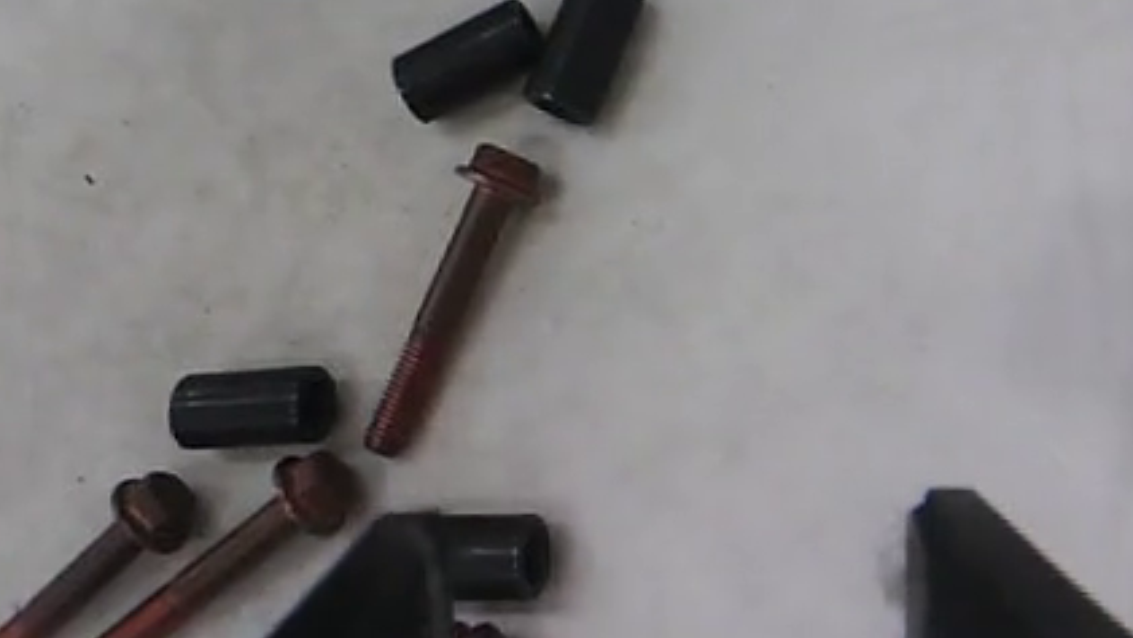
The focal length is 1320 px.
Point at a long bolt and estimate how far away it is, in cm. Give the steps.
Pixel: (448, 294)
Edge pixels: (363, 438), (514, 155)
Span in the image = √((514 − 363)² + (438 − 155)²) = 321 px
Actual span ≈ 7.3 cm
Distance from the camera = focal length × actual span / span in the image = 1320 × 7.3 / 321 = 30.0 cm
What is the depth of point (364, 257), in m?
0.313
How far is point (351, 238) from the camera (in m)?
0.315
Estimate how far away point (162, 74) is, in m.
0.338
